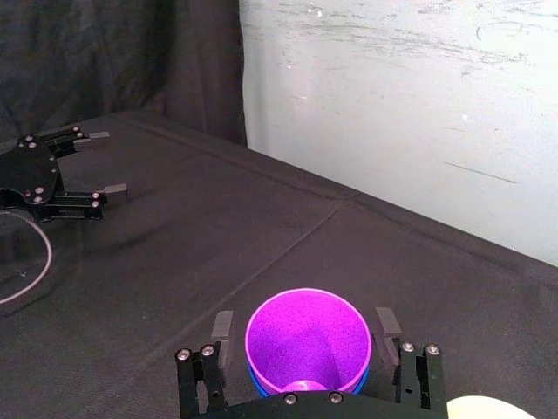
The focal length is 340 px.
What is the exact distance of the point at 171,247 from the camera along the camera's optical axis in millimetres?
380

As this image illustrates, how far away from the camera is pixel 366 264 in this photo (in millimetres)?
352

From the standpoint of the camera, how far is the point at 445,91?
0.580 m

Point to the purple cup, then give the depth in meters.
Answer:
(307, 339), 0.209 meters

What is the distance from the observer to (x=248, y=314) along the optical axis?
30.2 cm

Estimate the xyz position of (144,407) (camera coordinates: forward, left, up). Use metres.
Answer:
(0.238, 0.097, -0.134)

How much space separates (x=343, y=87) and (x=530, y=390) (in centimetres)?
61.6

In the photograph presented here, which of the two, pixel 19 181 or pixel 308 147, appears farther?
pixel 308 147

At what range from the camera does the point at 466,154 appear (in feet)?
1.971

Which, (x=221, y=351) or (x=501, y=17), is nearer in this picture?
(x=221, y=351)

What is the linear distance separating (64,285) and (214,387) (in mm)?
268

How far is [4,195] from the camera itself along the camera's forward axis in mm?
285

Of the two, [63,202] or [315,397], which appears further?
[63,202]

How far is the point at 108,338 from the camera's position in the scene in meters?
0.284

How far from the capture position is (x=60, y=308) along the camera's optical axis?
1.019 ft

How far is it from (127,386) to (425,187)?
61.6 centimetres

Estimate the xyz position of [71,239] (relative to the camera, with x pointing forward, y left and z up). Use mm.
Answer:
(392, 242, -28)

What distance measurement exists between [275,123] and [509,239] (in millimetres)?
586
